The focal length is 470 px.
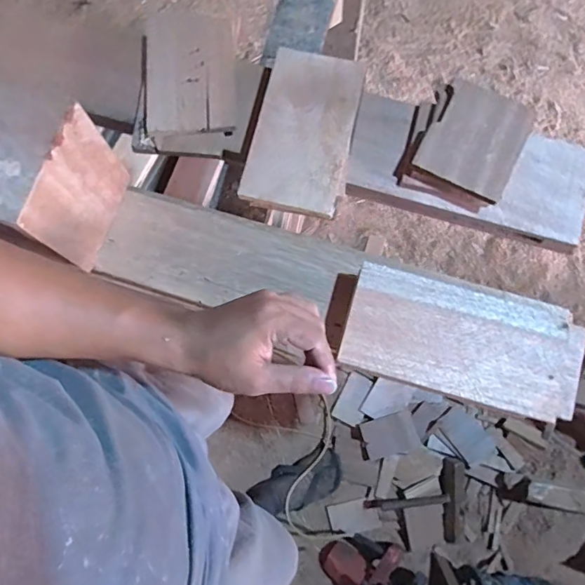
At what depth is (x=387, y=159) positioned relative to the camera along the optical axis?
1.914ft

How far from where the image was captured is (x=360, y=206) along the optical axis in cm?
136.4

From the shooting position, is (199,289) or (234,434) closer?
(199,289)

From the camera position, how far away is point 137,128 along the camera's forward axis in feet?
1.91

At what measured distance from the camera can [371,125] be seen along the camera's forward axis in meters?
0.58

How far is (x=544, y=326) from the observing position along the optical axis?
0.47 metres

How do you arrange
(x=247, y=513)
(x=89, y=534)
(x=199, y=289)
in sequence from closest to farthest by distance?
(x=89, y=534) < (x=199, y=289) < (x=247, y=513)

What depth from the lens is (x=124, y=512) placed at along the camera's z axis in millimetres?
280

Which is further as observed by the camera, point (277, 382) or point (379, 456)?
point (379, 456)

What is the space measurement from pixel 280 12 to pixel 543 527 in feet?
3.98

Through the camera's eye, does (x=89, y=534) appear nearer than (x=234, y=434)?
Yes

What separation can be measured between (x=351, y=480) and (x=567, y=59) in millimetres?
1350

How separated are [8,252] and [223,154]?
11.89 inches

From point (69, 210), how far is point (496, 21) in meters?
1.46

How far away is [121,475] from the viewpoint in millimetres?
298

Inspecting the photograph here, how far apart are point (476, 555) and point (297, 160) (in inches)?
43.09

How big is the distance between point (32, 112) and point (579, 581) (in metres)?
1.39

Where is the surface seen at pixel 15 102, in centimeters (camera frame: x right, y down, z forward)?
(-25.2, -17.2, 42.5)

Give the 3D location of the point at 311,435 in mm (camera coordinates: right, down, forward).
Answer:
(50, 384, 1260)

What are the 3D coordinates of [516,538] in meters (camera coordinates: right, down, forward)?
(0.545, 0.598, 1.138)

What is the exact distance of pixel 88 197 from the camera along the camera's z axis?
0.49m

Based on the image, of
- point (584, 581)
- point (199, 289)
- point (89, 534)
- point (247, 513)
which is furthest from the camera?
point (584, 581)

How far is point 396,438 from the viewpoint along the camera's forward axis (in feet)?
3.94
